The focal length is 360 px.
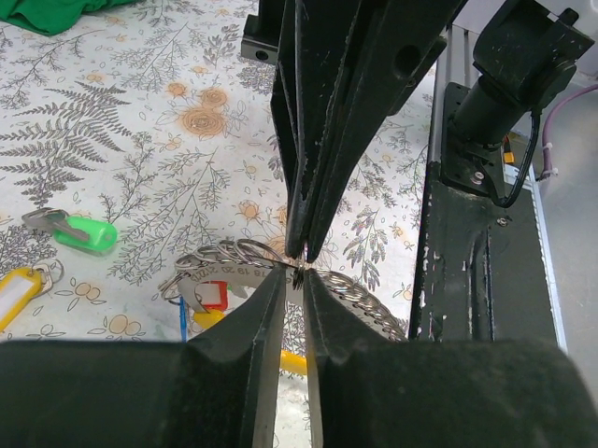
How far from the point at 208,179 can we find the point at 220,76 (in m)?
0.158

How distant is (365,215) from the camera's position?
0.336 m

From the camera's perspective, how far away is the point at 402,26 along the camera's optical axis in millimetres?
101

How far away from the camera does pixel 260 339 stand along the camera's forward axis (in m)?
0.078

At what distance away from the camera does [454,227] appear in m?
0.348

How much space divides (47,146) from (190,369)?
0.348m

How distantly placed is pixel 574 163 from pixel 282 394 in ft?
1.509

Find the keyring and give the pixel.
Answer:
(234, 259)

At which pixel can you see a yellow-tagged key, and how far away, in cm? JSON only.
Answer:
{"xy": [17, 296], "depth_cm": 22.9}

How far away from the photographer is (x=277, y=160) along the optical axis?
1.155 feet

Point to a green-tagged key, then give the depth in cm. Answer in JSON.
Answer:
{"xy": [82, 231], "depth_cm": 25.6}

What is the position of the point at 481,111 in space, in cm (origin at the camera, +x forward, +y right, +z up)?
(39.1, 19.6, 12.7)

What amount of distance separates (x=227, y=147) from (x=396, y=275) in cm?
19.6

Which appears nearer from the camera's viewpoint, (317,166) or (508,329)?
(317,166)

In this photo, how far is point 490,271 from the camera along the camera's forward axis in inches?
12.80

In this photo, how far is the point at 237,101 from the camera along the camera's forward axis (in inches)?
15.36

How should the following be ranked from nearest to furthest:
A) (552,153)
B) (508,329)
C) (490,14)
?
(508,329) → (552,153) → (490,14)

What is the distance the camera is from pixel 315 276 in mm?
132

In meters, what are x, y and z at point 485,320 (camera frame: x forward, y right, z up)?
(0.295, 0.151, -0.075)

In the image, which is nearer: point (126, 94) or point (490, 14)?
point (126, 94)
